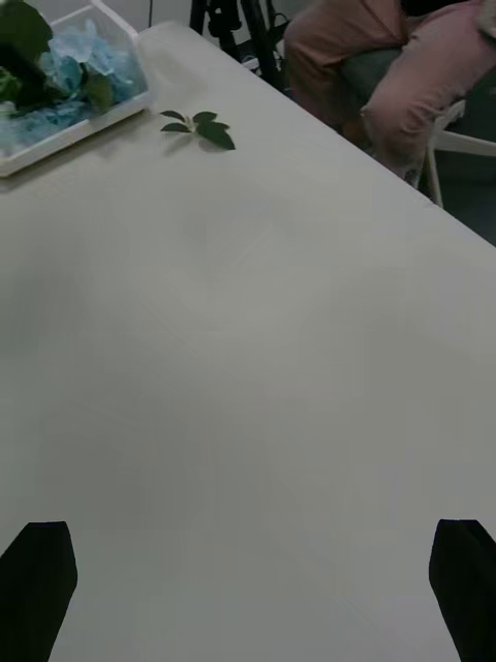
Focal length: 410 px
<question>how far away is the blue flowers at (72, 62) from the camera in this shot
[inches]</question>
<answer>Approximately 27.0 in</answer>
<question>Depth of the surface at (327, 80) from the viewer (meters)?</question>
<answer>Approximately 1.262 m</answer>
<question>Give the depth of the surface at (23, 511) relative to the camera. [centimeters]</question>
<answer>Approximately 39.1 cm</answer>
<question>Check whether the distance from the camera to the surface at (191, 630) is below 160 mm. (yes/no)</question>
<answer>No</answer>
